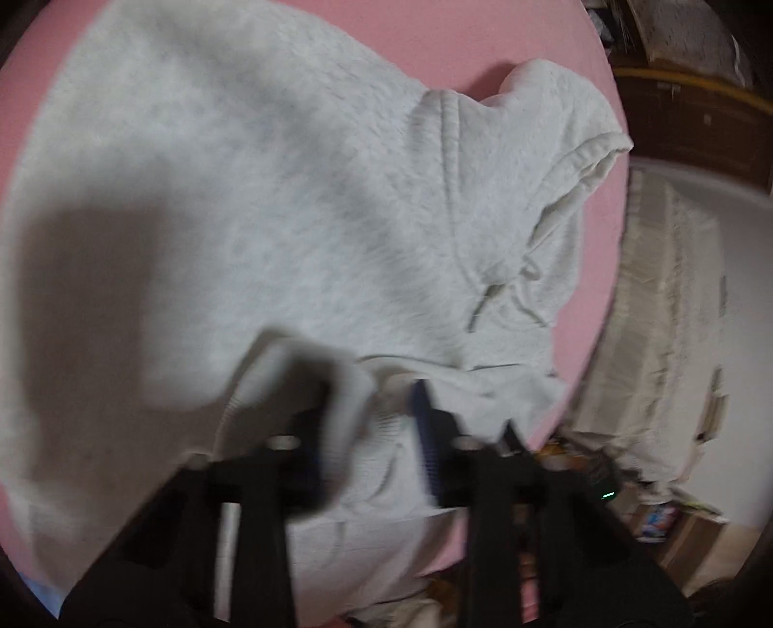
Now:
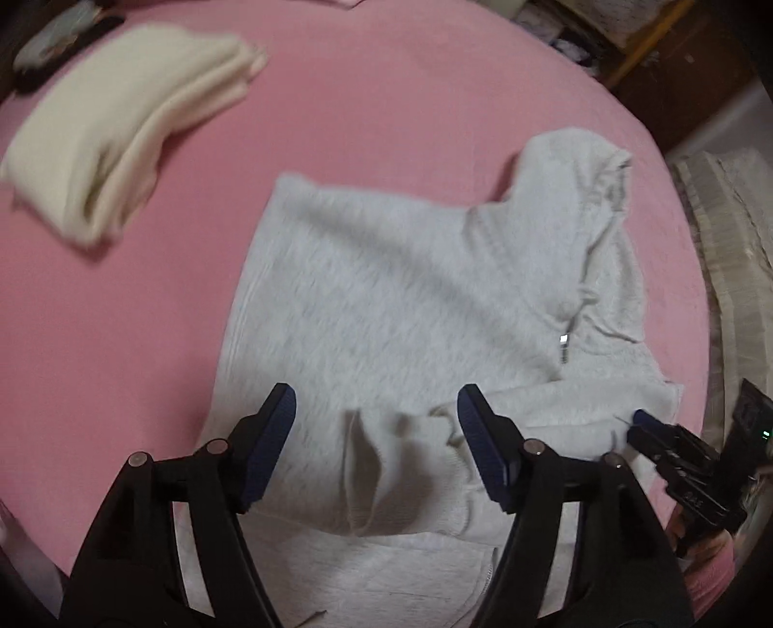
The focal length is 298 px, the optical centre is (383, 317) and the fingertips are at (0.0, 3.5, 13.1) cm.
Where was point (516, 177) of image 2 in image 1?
[515, 87]
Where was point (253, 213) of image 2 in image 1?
out of view
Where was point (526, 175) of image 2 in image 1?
[528, 93]
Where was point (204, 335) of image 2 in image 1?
out of view
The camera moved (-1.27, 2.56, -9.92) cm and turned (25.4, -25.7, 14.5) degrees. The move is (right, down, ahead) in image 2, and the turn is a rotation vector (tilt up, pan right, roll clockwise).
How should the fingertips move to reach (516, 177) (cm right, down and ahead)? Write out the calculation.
Same point in image 1: (515, 87)
Lens distortion: too large to triangulate
Depth by eye ≈ 24.8 cm
Right of the camera ≈ 13.1 cm
Down from the camera ≈ -13.8 cm
From the fingertips = (right, down, depth) - fingertips = (13.1, -13.8, 24.8) - (0.0, 3.5, 13.1) = (13.1, -17.3, 11.7) cm
Would the fingertips close on that exact spot? no
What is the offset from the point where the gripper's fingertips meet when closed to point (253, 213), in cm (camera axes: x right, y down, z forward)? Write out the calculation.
Same point in image 1: out of view, so can't triangulate
Depth by eye ≈ 21.4 cm
Right of the camera ≈ -10.5 cm
Down from the camera ≈ -8.4 cm
From the fingertips = (right, down, depth) - fingertips = (-10.5, -8.4, 21.4) - (0.0, 3.5, 13.1) = (-10.5, -11.9, 8.3) cm
Would the fingertips close on that exact spot? no
